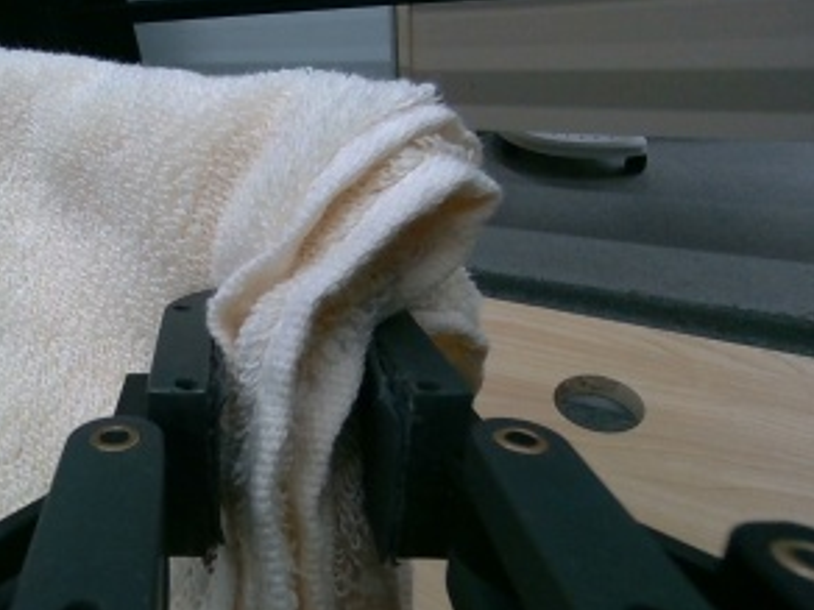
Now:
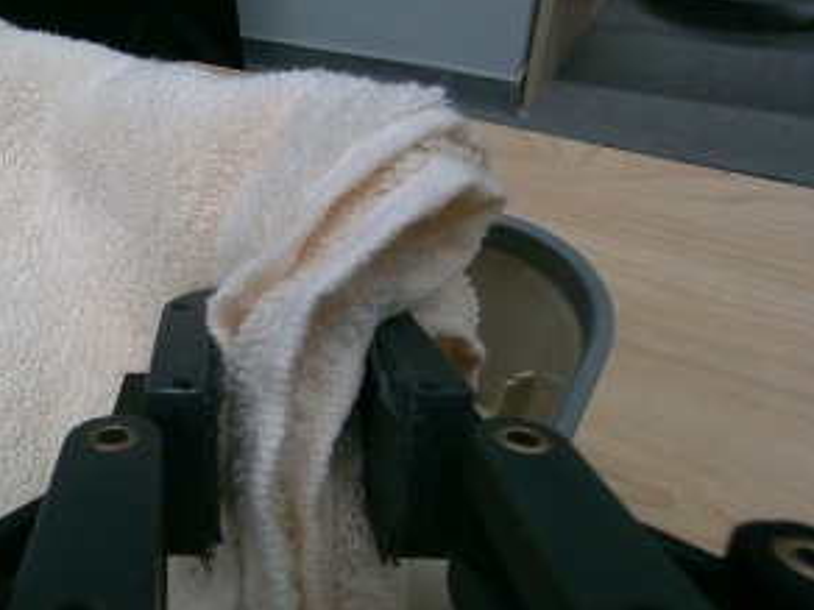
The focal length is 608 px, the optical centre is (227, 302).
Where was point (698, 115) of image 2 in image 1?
[540, 242]
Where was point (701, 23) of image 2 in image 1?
[541, 173]
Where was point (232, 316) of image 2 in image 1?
moved
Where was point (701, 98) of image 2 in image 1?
[541, 229]
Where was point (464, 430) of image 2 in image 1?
on the gripper
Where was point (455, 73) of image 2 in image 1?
hidden
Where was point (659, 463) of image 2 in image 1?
hidden
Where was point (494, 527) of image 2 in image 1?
on the gripper
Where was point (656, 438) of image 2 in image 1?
hidden
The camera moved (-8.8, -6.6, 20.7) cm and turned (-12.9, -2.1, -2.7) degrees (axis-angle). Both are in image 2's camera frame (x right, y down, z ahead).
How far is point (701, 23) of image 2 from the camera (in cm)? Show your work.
In image 1: (541, 173)
Lens distortion: small
Corrected for the turn = (541, 173) rotated by (12.9, 2.1, 2.7) degrees = (605, 33)
Disparity in x = 605 - 701 = -96 px
Pixels from centre = 605 - 227 = 378 px
Depth = (focal length * move right - pixels from centre * move ahead) / disparity = (608 * (-8.8) - 378 * 20.7) / (-96) = (-5350.4 - 7824.6) / (-96) = -13175 / (-96) = 137.2 cm
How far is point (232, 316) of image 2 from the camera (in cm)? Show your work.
In image 1: it moved, so can't triangulate
Estimated depth: about 7.9 cm
